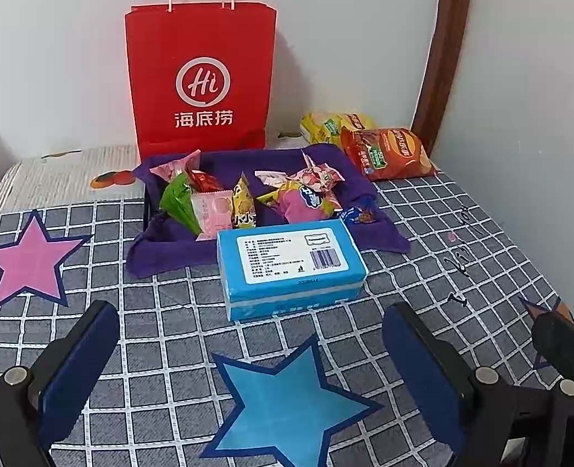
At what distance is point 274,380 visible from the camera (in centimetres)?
31.8

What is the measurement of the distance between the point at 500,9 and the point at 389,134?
418mm

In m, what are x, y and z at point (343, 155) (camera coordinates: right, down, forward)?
(0.101, -0.135, 0.581)

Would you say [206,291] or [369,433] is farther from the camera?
[206,291]

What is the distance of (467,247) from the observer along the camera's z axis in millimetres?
501

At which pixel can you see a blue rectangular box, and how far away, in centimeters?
[291, 267], 35.9 centimeters

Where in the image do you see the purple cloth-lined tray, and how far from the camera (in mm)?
[157,245], 380 mm

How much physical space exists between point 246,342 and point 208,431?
0.350 feet

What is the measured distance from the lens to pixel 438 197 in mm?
603

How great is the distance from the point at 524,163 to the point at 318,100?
48.6 centimetres

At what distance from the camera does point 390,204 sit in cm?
55.9

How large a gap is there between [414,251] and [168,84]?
1.470ft

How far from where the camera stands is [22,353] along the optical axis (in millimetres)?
269

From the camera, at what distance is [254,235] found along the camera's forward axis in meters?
0.383

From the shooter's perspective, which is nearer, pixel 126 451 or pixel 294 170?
pixel 126 451

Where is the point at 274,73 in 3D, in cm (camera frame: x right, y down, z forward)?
(-1.9, -31.9, 62.4)

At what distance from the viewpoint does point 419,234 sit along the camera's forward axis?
0.509 meters

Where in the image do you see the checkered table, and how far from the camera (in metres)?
[157, 356], 0.316 metres

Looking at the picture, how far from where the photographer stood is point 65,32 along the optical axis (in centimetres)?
41.2
